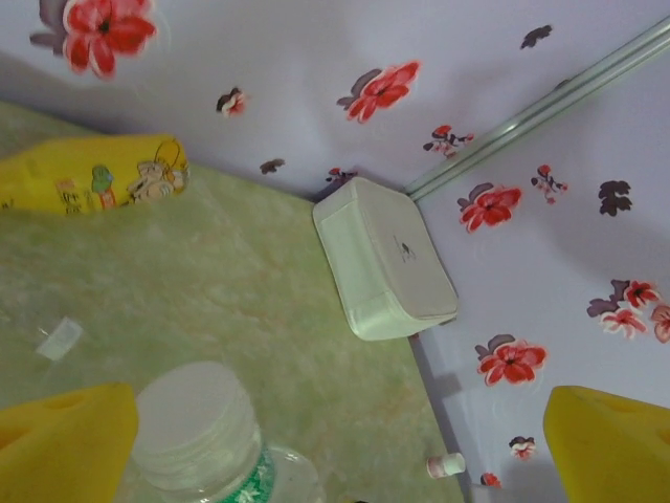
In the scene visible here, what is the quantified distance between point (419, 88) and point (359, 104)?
3.52 inches

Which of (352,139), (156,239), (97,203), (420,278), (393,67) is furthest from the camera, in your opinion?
(420,278)

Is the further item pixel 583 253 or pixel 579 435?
pixel 583 253

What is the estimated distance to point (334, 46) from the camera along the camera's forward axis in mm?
473

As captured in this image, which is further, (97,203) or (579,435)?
(97,203)

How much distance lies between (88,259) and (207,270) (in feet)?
0.423

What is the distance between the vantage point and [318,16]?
433mm

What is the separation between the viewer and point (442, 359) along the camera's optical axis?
0.778 m

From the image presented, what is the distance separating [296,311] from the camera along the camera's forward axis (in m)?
0.561

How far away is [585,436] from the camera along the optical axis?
0.263 feet

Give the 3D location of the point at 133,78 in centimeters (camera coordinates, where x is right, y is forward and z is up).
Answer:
(-21.2, 42.9, 18.2)

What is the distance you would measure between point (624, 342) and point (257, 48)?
25.58 inches

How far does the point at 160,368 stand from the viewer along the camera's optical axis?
384 mm

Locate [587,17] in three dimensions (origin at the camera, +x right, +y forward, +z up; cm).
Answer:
(34.4, 55.5, 31.8)

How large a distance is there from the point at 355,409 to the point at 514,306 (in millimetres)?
344

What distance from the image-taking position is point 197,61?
1.429 ft

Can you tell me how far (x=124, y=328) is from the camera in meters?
0.375

